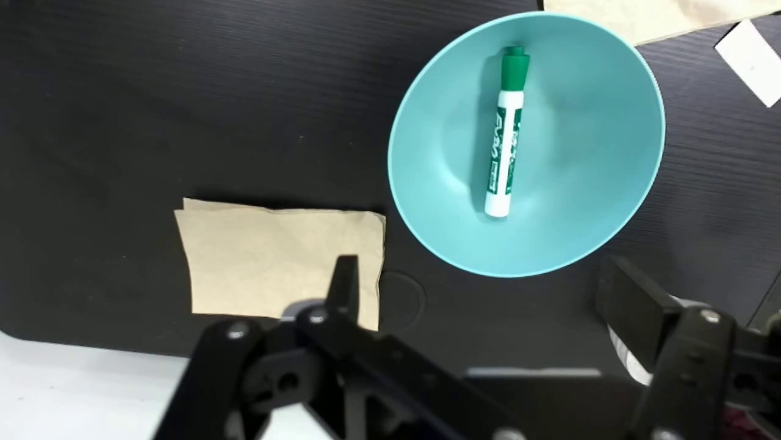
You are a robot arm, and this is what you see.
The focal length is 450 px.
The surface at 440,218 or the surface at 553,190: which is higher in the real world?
the surface at 440,218
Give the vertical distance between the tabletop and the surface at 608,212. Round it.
5 cm
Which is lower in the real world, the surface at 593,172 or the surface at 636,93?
the surface at 593,172
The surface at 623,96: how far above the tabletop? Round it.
4 cm
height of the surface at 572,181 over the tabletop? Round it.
2 cm
